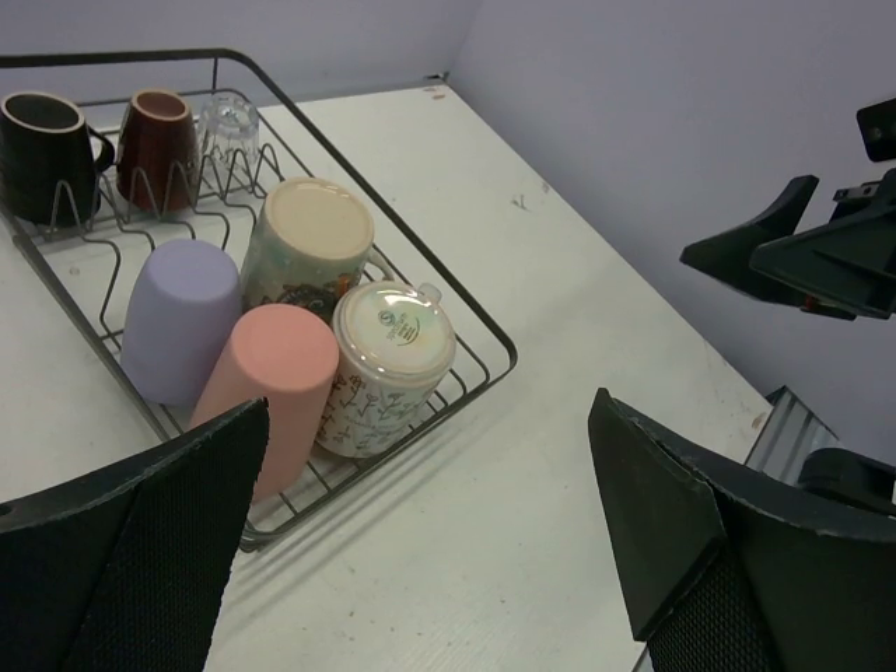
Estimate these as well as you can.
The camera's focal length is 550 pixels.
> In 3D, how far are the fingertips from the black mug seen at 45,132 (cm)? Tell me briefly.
Roughly 40.0 centimeters.
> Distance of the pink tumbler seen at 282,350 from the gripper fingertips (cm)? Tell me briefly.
Around 17.6 centimeters, I'd say.
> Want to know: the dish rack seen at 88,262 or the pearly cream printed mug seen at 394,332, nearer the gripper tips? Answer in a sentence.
Pretty sure it's the pearly cream printed mug.
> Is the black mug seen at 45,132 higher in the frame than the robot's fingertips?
Yes.
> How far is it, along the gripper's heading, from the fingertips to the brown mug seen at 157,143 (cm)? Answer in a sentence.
That'd be 33.0 centimeters.
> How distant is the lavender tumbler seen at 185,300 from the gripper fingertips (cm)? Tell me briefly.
23.4 centimeters from the fingertips.
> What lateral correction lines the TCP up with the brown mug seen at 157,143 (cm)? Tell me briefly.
Probably 23.1 centimeters to the left.
